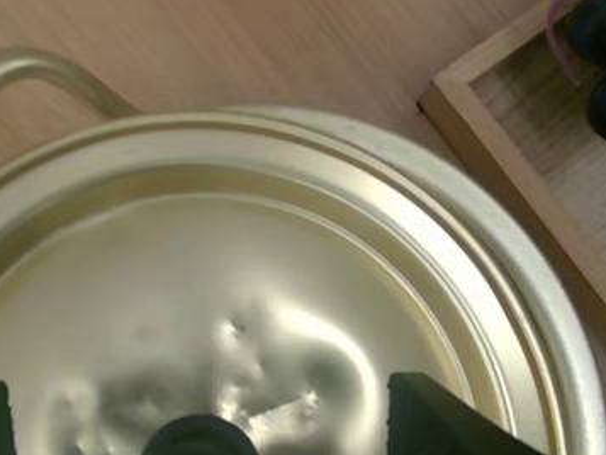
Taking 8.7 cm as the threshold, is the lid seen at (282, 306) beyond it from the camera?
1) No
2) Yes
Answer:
2
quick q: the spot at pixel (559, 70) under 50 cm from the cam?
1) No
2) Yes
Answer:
2
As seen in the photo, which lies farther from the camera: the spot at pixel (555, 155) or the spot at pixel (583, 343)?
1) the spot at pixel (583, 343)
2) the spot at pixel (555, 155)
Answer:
2
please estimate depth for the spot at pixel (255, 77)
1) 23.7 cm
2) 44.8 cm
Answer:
1
